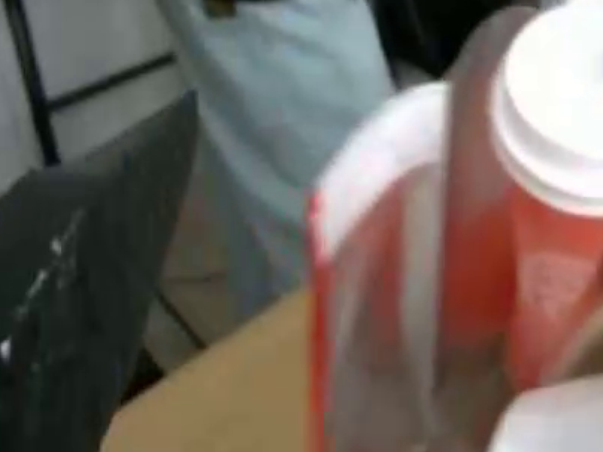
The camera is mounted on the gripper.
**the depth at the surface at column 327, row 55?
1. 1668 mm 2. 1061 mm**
2.

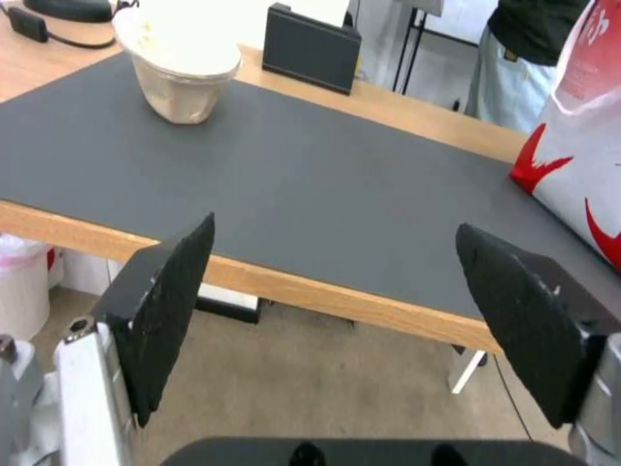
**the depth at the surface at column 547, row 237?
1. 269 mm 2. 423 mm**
2.

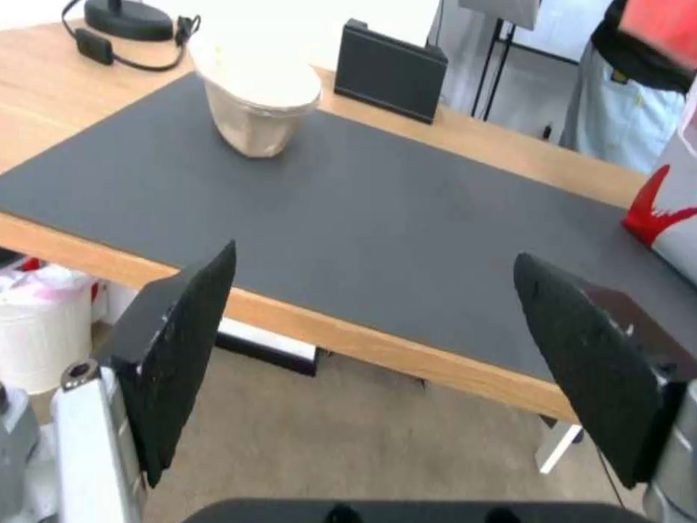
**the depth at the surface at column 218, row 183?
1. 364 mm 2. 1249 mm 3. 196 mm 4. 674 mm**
1.

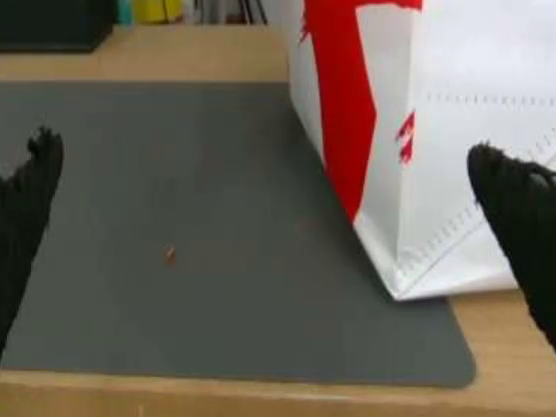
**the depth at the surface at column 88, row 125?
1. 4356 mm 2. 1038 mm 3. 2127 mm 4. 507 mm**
4.

